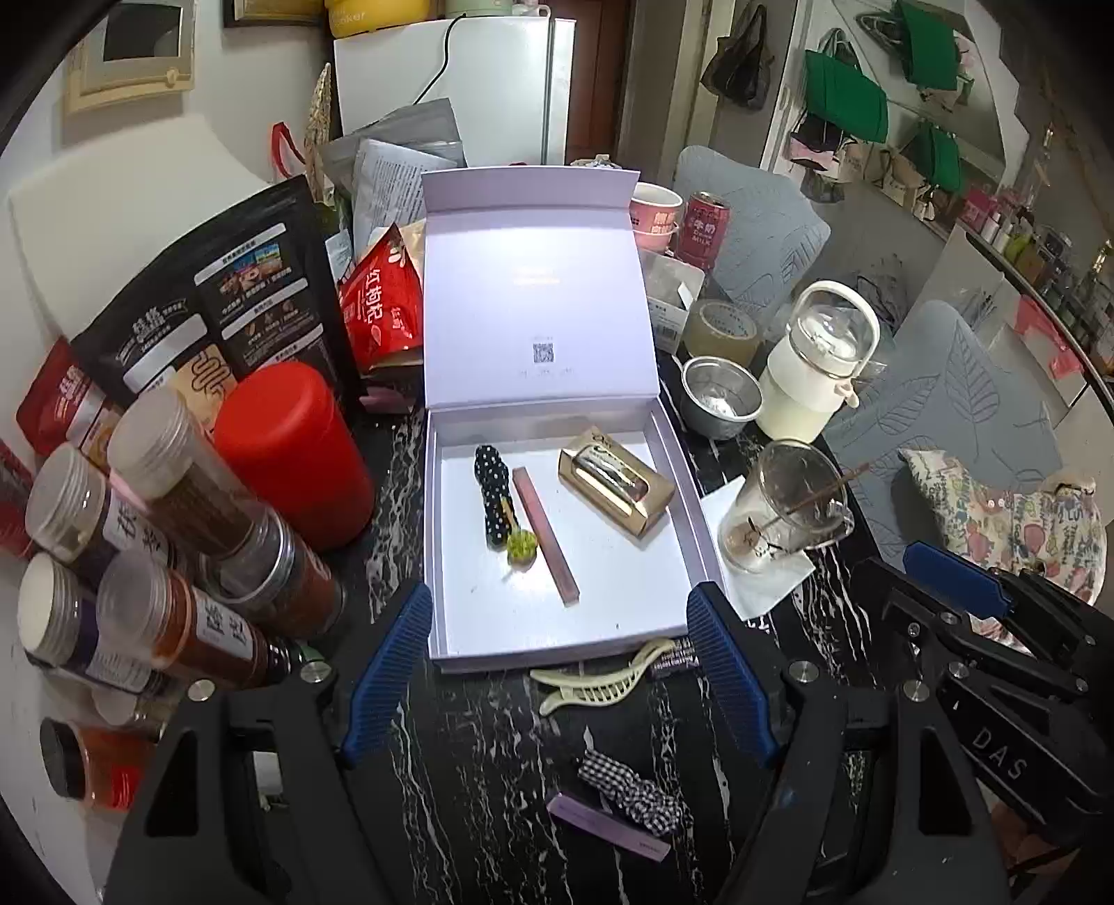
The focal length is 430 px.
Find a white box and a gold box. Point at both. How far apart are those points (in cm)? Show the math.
White box: pixel (539, 347), depth ≈ 38.7 cm
Gold box: pixel (617, 482), depth ≈ 36.3 cm
Difference across the image ≈ 14.2 cm
Depth difference = 38.7 − 36.3 = 2.4 cm
Total distance = √(difference across the image² + depth difference²) = √(14.2² + 2.4²) = 14.4 cm
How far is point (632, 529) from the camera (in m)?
0.370
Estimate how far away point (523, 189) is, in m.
0.371
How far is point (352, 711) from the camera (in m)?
0.064
